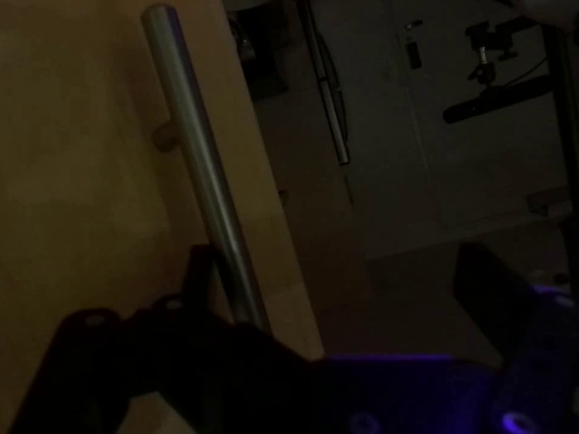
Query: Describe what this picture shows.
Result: A dim view from a gripper shows its dark fingers at a metal bar handle on a wood-toned panel, with a grey floor and dark equipment in the background.
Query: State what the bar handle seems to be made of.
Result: The bar handle seems to be made of brushed metal.
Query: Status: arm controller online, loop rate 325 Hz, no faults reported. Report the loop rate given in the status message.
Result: The loop rate is 325 Hz.
Query: Give the depth of pixel column 474, row 234 relative to the camera. Report lengths in metres. Round it. Reply in plain English.
Result: Maybe 3.3 meters.
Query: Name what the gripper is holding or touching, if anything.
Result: A metal bar handle
Query: Where along the depth axis is pixel column 278, row 43, counting from the camera in metres? Round it. Reply in plain English.
Result: It's roughly 2.4 meters from the lens.
Query: Estimate depth: pixel column 523, row 208. Report lengths in metres. Round it. Reply in plain English.
Result: About 3.3 meters.
Query: Can you measure pixel column 450, row 258 to the handle at column 205, row 162 in metres? Round it. Reply in plain English.
Result: Just about 3.1 meters.
